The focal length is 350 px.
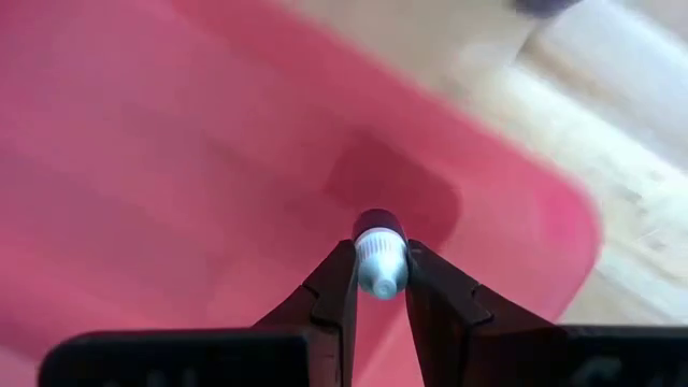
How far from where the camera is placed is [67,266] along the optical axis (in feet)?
0.50

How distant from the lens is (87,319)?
157 millimetres

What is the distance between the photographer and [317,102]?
147 millimetres

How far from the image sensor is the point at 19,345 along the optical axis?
0.518 feet

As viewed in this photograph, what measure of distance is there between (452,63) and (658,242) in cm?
12.8

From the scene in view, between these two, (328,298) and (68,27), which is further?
(68,27)

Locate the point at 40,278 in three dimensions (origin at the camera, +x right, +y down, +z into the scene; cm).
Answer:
(-13.7, 3.7, 15.4)

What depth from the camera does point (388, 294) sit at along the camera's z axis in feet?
0.31

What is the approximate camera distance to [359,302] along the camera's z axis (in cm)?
15.9

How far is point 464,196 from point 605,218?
0.07m

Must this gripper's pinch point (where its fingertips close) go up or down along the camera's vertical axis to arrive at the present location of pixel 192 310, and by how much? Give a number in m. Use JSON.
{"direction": "down", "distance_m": 0.034}

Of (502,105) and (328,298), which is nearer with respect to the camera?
(328,298)

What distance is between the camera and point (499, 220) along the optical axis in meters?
0.16

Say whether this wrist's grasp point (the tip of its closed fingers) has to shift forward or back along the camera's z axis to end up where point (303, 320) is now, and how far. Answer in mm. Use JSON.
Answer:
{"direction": "back", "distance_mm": 49}

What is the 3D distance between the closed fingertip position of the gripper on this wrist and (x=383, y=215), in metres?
0.03

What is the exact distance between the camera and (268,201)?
0.498 ft

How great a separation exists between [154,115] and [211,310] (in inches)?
3.50

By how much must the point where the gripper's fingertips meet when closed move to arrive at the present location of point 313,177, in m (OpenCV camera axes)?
(-0.026, -0.026, 0.042)

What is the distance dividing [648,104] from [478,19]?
85 millimetres

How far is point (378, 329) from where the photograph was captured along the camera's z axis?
0.528ft

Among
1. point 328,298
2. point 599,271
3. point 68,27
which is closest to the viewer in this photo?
point 328,298

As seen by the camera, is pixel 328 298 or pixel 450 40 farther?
pixel 450 40

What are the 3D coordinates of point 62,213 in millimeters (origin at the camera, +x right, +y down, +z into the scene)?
(-124, 8, 150)

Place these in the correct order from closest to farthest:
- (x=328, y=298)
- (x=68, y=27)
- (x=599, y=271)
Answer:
(x=328, y=298) < (x=68, y=27) < (x=599, y=271)

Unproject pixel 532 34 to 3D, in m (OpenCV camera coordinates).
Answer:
(0.078, -0.068, 0.146)

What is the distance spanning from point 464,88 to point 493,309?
10.9 cm

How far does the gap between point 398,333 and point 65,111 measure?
173 millimetres
